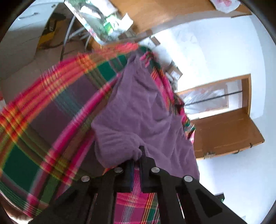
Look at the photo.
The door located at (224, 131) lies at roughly 1345 mm from the camera.
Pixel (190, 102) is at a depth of 1904 mm.
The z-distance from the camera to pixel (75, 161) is 105 mm.
